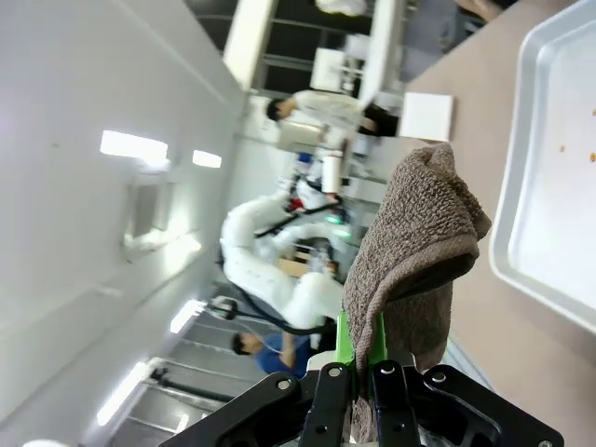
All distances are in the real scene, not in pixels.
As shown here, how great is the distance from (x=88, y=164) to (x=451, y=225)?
2.541m

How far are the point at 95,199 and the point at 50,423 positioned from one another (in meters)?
1.745

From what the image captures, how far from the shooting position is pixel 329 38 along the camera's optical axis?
19.580ft

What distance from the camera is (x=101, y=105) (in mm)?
2081

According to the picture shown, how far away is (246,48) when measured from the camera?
226.44 inches

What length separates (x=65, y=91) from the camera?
1.643 metres

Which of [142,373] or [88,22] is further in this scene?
[142,373]

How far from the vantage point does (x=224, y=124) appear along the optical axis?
5221mm

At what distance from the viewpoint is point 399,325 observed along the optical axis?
139 mm

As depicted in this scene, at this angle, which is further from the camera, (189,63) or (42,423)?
(189,63)

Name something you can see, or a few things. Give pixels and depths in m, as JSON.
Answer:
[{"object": "tray", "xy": [549, 186], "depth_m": 0.331}]

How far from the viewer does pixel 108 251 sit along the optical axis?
2575 mm

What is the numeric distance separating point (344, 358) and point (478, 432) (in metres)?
0.054

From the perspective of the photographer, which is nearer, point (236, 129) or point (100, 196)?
point (100, 196)

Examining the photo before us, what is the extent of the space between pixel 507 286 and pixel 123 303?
3242 mm

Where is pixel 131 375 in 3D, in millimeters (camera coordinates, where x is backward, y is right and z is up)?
(-3181, -1746, -1538)

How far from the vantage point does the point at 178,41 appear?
2.943 metres

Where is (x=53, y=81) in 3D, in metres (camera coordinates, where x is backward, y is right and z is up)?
(-1.502, -1.408, 0.895)
